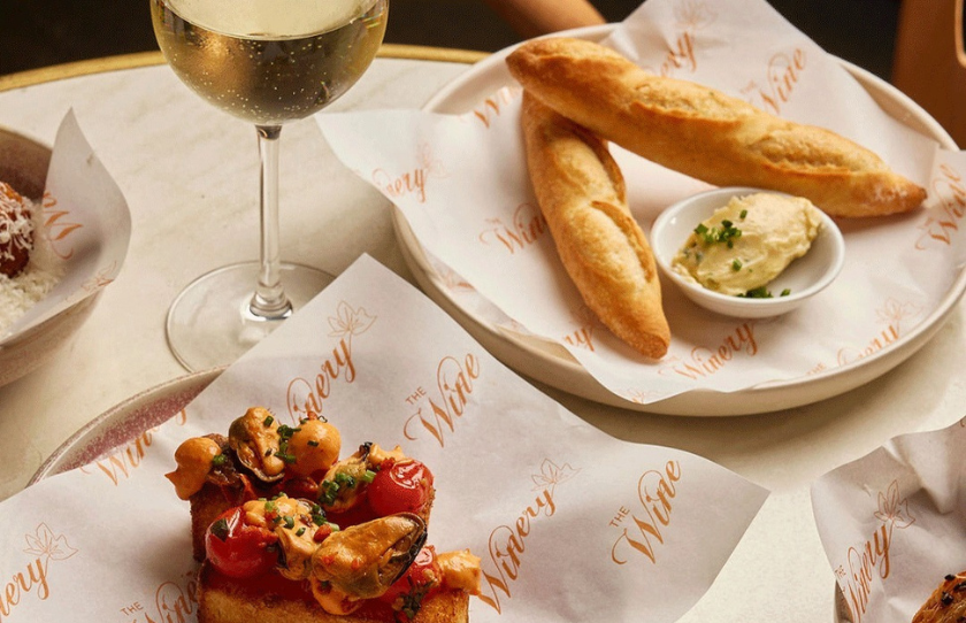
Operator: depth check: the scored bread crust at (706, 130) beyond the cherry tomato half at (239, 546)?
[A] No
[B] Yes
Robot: [B]
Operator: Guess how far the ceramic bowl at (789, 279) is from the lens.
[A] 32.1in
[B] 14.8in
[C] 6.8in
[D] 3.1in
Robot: [A]
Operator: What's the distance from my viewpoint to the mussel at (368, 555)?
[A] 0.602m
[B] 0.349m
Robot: [A]
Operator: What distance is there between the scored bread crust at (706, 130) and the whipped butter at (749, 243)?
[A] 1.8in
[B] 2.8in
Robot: [B]
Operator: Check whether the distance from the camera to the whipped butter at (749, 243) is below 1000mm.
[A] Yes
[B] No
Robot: [A]
